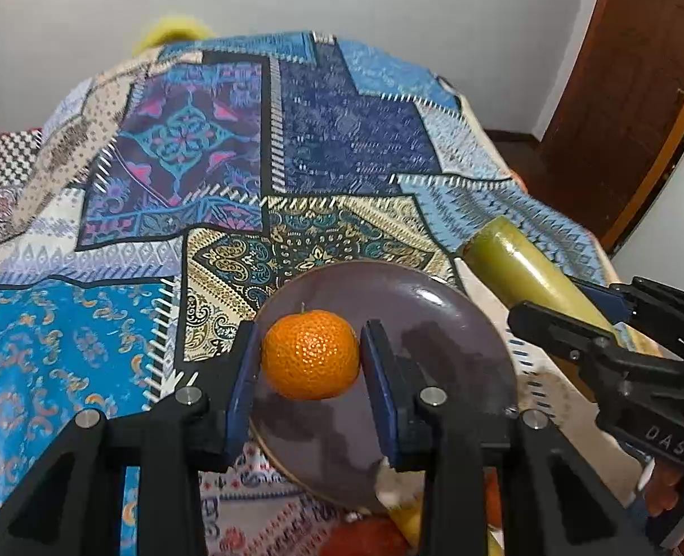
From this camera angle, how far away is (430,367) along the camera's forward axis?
241mm

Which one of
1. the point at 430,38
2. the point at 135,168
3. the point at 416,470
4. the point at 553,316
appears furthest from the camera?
the point at 430,38

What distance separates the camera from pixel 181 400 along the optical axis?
0.245 ft

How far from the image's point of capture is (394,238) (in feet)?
1.098

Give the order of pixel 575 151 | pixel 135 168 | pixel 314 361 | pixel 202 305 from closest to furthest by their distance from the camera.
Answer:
pixel 314 361, pixel 202 305, pixel 135 168, pixel 575 151

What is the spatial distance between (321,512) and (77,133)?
1.710ft

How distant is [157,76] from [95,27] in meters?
0.875

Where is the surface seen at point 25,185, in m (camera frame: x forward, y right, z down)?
(0.352, -0.487, -0.129)

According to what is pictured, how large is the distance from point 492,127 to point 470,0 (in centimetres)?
84.1

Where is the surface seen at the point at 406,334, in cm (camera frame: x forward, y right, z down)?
(25.5, 4.8, 4.3)

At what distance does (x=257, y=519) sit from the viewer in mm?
157

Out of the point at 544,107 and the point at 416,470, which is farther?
the point at 544,107

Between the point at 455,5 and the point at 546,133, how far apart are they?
1130 mm

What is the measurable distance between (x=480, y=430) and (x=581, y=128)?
7.346 ft

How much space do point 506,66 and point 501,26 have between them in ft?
0.847

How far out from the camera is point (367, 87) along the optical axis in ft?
1.488

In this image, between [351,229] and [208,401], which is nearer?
[208,401]

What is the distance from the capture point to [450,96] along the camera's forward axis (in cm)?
51.5

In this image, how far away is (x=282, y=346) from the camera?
11.2 cm

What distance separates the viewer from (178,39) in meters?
0.881

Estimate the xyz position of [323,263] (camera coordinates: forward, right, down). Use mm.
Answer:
(296, -16, -12)

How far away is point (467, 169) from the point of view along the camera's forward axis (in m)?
0.430

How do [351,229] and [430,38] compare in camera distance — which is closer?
[351,229]
